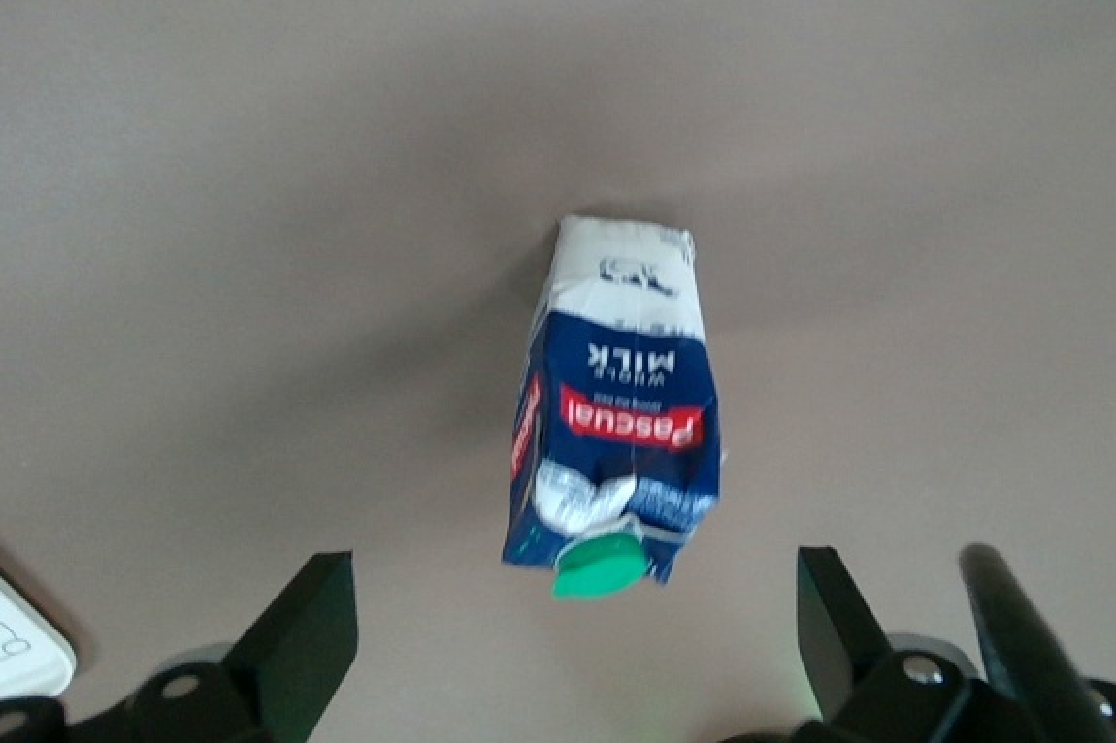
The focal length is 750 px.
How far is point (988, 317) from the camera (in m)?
0.465
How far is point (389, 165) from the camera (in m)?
0.402
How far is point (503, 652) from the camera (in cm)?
55.5
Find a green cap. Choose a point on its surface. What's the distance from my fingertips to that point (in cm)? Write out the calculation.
Where the fingertips would meet: at (576, 561), depth ≈ 16.4 cm
Green cap: at (606, 565), depth ≈ 26.2 cm
Ahead = object depth - fingertip depth = 26.2 - 16.4 = 9.8 cm
Right of the fingertips ≈ 0.4 cm
Down from the fingertips ≈ 3.7 cm
Straight-line distance = √(ahead² + right² + down²) = √(9.8² + 0.4² + 3.7²) = 10.5 cm
